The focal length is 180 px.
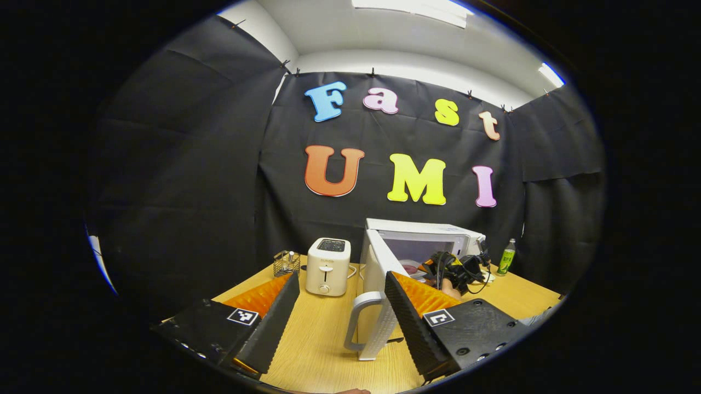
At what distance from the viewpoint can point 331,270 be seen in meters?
0.43

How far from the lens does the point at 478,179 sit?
84.3 centimetres

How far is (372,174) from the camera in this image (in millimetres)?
880

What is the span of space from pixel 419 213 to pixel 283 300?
0.87m

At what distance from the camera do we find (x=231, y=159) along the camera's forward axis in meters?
0.66

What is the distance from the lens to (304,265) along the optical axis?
652mm

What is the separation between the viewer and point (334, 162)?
875 mm

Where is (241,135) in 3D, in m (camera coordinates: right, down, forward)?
(-0.516, -0.350, 0.681)

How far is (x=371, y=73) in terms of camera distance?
90.8cm

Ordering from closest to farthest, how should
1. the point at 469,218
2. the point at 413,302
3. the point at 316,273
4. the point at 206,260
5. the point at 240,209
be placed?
1. the point at 413,302
2. the point at 316,273
3. the point at 206,260
4. the point at 240,209
5. the point at 469,218

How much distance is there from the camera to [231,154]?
0.65 m

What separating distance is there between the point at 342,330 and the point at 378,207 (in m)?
0.67

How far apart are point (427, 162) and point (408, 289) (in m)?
0.92

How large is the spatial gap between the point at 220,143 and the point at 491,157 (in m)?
1.54

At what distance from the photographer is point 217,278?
1.879 ft

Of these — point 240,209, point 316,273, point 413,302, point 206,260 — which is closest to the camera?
point 413,302

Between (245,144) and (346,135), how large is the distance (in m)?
0.54

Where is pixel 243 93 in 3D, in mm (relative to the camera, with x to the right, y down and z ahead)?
(-532, -616, 610)

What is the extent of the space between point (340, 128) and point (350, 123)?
0.07 metres

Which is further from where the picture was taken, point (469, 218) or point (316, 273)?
point (469, 218)

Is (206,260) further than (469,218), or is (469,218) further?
(469,218)

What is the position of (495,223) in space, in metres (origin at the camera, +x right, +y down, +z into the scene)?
(0.931, 0.171, 0.812)

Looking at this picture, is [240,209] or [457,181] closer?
[240,209]
